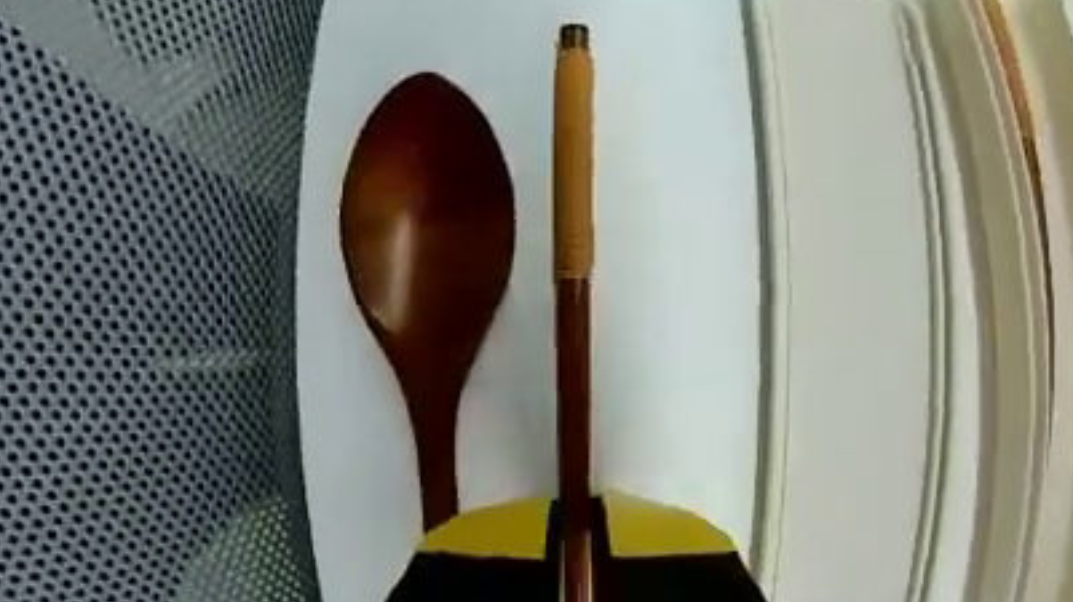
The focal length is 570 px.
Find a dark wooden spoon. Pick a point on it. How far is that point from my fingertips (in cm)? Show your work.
Where the fingertips would meet: at (608, 478), depth: about 12.8 cm
Dark wooden spoon: at (424, 207), depth: about 11.9 cm
Forward = object depth - fingertip depth = 11.9 - 12.8 = -0.9 cm
Right of the fingertips: about -4.1 cm
Down from the fingertips: about -6.4 cm
Distance = sqrt(forward^2 + right^2 + down^2) = sqrt((-0.9)^2 + (-4.1)^2 + (-6.4)^2) = 7.7 cm
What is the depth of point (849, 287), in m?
0.133
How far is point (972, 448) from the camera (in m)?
0.126
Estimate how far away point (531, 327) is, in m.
0.130
